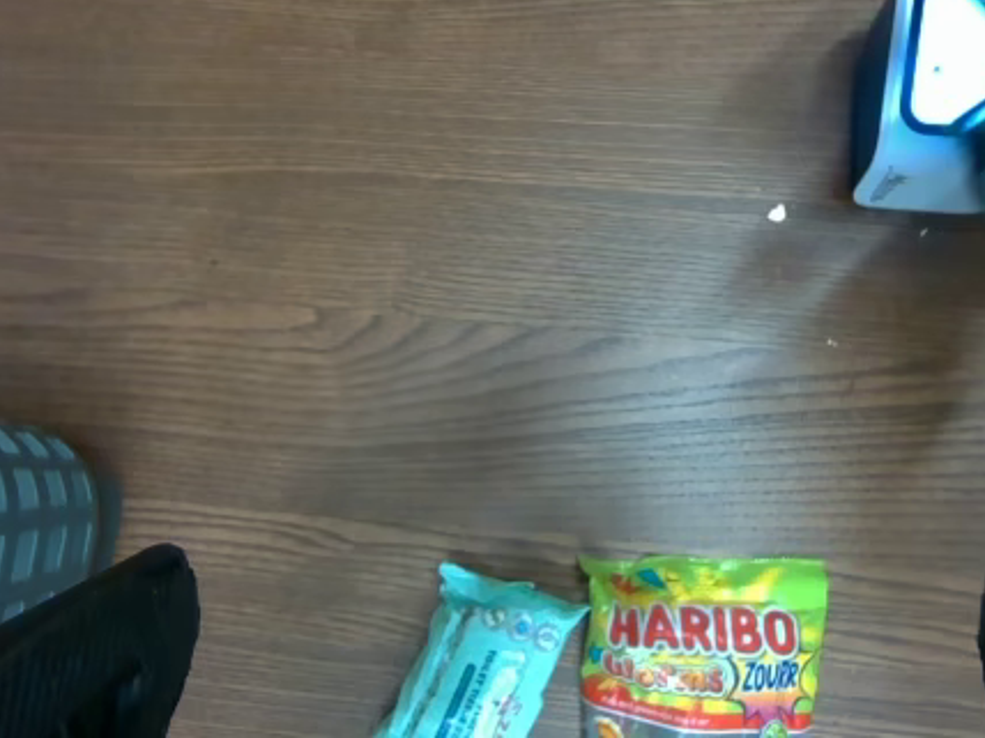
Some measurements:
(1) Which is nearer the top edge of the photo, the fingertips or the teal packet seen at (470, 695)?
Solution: The fingertips.
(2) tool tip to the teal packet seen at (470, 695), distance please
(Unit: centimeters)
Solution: 33.9 centimeters.
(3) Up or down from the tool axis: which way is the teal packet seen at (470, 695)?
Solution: Down.
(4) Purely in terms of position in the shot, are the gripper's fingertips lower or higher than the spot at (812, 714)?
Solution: Higher.
